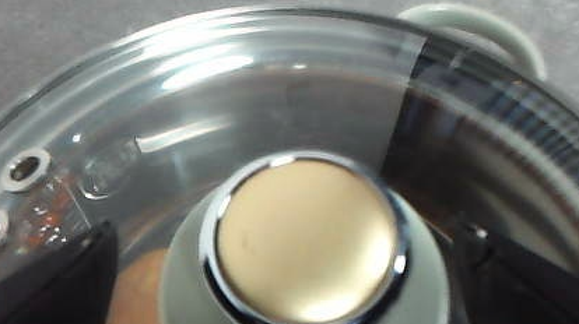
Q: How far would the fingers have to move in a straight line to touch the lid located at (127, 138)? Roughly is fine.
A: 0.11 m
